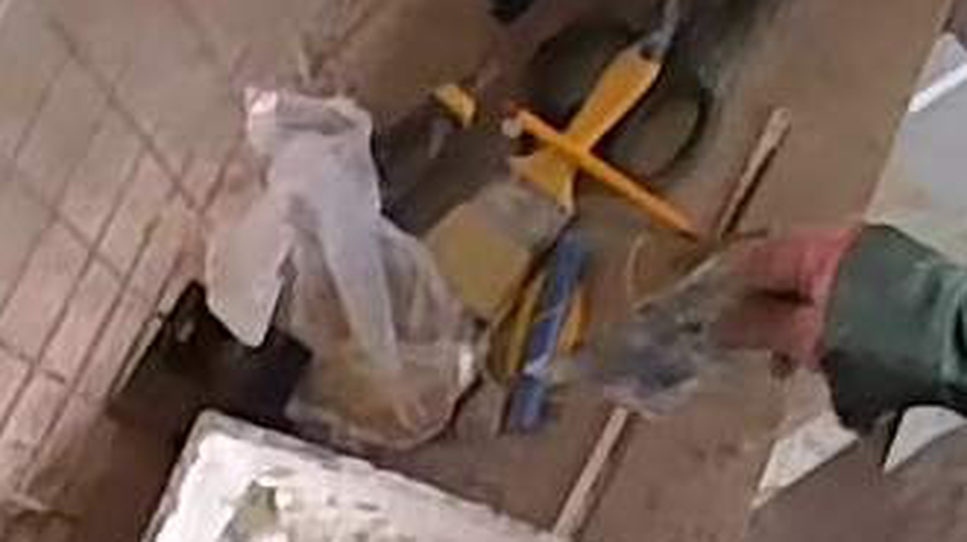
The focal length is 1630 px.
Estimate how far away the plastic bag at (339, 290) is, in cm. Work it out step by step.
Edge pixels: (246, 91), (418, 447)
Real size ≈ 20.3 cm
Size in pixels = √((418 − 246)² + (447 − 91)²) = 395 px
Depth = focal length × real size / size in pixels = 1630 × 20.3 / 395 = 83.8 cm
